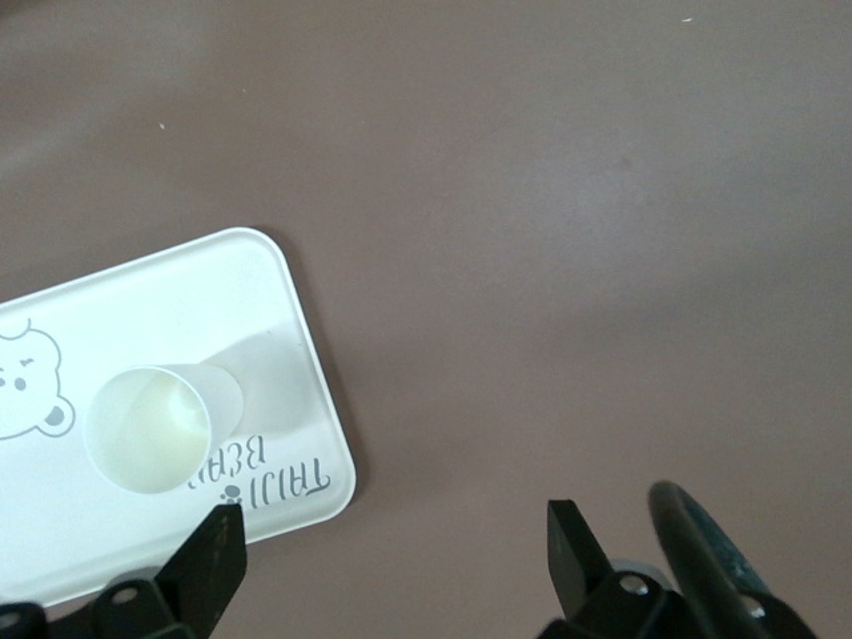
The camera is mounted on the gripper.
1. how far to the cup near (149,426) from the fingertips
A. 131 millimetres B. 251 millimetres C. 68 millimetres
B
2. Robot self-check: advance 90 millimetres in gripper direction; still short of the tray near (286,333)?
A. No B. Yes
B
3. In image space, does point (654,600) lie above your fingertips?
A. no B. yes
A
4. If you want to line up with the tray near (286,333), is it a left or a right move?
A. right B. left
B
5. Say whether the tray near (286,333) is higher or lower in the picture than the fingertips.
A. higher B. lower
A
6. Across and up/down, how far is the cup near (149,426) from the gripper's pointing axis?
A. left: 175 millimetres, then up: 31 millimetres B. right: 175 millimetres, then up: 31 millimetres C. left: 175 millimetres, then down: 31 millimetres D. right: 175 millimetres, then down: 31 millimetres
C
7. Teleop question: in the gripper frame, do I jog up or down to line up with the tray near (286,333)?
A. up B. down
A
